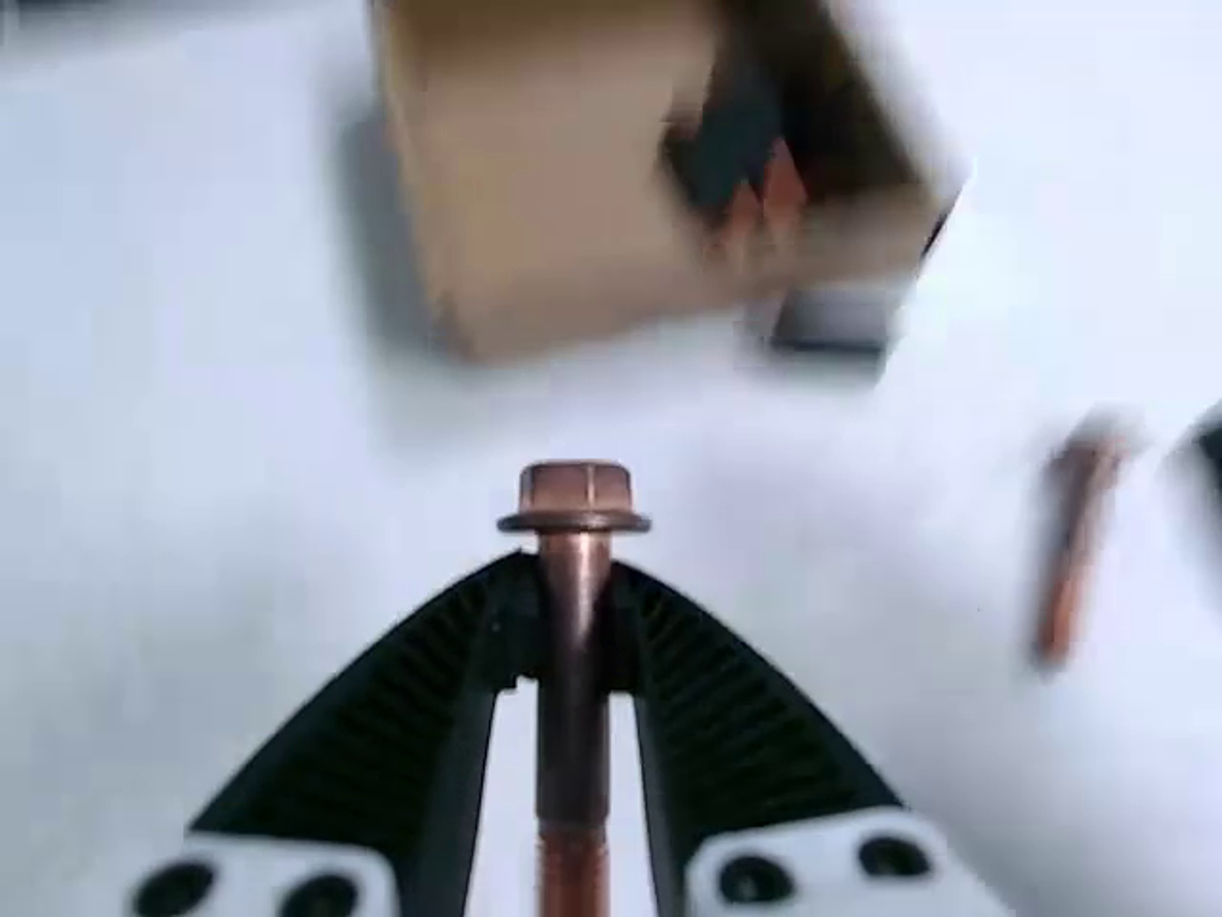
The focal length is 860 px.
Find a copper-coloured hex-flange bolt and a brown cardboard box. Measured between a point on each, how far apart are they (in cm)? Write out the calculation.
Copper-coloured hex-flange bolt: pixel (1083, 469), depth ~ 28.1 cm
Brown cardboard box: pixel (527, 106), depth ~ 39.9 cm
Difference in the image plane ~ 25.4 cm
Depth difference = 39.9 - 28.1 = 11.8 cm
Straight-line distance = sqrt(difference in the image plane**2 + depth difference**2) = sqrt(25.4**2 + 11.8**2) = 28.0 cm
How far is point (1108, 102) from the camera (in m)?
0.360
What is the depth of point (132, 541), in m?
0.284
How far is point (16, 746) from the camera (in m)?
0.259
